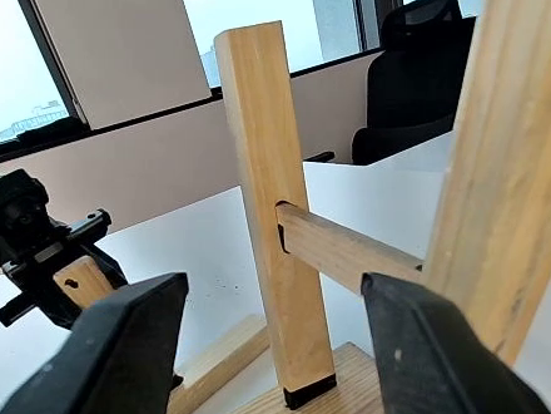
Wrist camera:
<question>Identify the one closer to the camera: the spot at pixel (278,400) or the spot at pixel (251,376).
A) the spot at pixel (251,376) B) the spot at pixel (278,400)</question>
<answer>B</answer>
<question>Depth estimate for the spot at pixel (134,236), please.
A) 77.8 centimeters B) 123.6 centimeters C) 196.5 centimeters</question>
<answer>A</answer>
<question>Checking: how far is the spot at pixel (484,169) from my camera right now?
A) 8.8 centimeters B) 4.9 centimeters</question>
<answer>A</answer>
